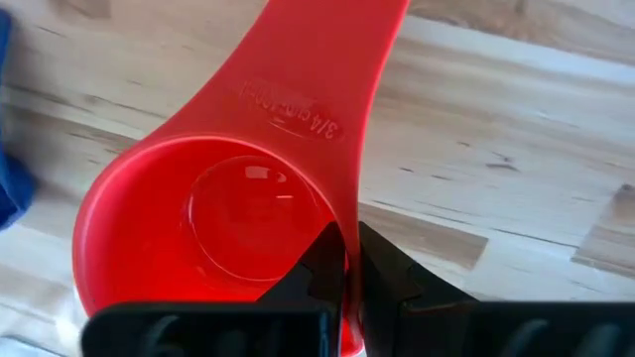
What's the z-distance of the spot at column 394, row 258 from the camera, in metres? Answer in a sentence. The spot at column 394, row 258 lies at roughly 0.077 m from the camera.
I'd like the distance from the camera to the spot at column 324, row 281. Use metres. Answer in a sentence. The distance from the camera to the spot at column 324, row 281 is 0.065 m.
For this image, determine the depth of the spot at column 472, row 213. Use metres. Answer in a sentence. The distance between the lens and the spot at column 472, row 213 is 0.157 m.
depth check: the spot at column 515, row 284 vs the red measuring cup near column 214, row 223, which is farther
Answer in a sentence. Of the spot at column 515, row 284 and the red measuring cup near column 214, row 223, the one with the larger depth is the spot at column 515, row 284.
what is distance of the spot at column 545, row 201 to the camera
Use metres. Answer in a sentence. The range from the camera to the spot at column 545, row 201 is 0.148 m.
